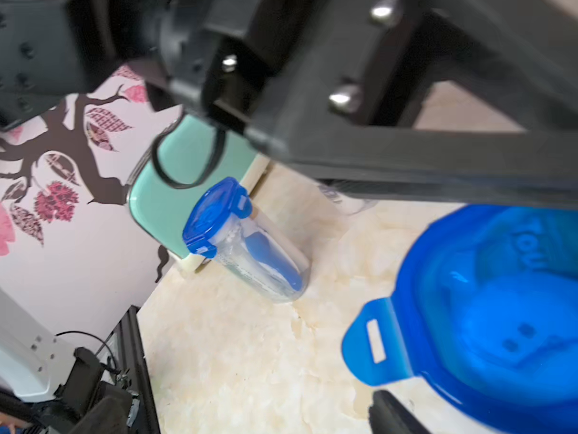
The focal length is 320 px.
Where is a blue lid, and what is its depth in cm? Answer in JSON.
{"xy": [224, 200], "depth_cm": 33.4}
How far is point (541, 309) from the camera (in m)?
0.100
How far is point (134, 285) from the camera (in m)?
0.794
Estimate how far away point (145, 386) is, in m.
0.532
